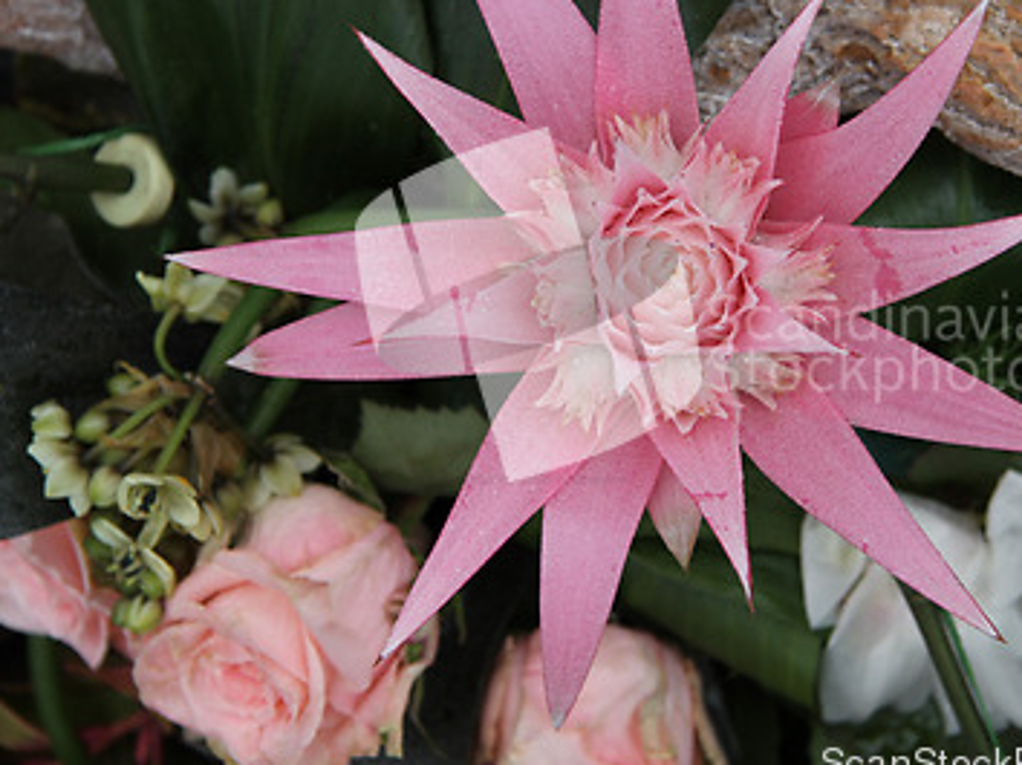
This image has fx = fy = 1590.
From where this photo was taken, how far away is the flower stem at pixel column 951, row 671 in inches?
13.8

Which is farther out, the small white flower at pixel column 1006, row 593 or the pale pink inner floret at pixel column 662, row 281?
small white flower

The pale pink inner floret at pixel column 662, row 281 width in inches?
2.1

